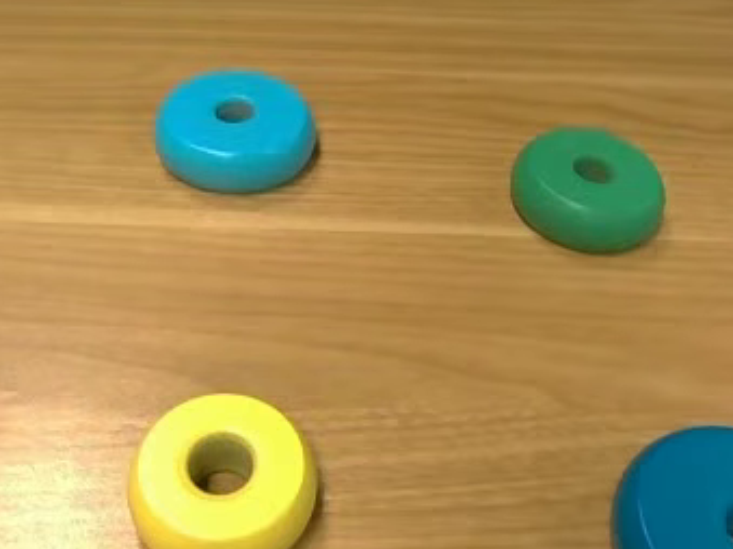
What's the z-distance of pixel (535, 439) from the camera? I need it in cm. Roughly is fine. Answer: 26 centimetres.
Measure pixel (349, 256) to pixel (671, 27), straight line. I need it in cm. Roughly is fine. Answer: 26 centimetres.
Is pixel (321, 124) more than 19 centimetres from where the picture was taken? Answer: Yep.
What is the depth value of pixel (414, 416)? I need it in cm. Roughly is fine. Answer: 26 centimetres.
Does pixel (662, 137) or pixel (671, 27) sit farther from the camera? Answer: Pixel (671, 27).
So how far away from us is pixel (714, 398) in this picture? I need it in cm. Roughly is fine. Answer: 28 centimetres.
